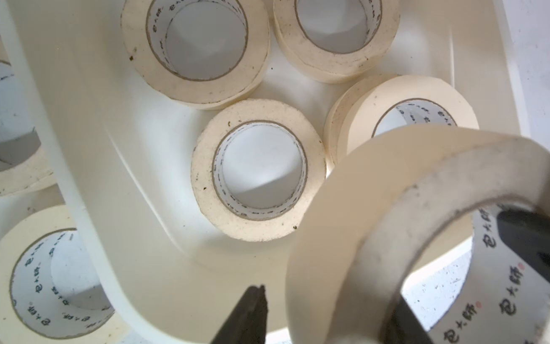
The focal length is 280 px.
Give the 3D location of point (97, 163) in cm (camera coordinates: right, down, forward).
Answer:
(-11.8, -0.7, 21.6)

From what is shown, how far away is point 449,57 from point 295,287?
0.282 metres

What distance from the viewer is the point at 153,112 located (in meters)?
0.278

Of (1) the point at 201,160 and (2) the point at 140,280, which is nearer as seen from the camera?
(2) the point at 140,280

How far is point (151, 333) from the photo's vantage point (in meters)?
0.205

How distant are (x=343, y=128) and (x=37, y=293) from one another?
0.283 metres

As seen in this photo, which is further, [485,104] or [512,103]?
[485,104]

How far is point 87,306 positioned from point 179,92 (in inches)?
7.89

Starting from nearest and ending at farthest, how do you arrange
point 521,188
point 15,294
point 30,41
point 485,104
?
point 521,188 → point 30,41 → point 485,104 → point 15,294

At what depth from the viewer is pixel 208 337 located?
0.211m

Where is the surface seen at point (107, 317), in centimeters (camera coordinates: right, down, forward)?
(-13.2, 10.8, 26.7)

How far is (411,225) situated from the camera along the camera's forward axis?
0.070 meters

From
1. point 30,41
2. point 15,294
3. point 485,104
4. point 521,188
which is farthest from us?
point 15,294

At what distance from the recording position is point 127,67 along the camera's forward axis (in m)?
0.275

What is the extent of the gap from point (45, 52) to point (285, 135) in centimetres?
17.9

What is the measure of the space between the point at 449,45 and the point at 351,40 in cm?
10.5

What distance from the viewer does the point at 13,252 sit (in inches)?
10.09

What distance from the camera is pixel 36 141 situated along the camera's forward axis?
284mm

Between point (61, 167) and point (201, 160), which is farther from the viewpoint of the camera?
point (201, 160)

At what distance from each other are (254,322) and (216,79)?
0.192 meters

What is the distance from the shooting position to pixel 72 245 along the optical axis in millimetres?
293

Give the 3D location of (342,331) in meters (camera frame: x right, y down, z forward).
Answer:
(0.018, 0.037, 0.073)

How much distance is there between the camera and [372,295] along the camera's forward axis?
0.237 ft
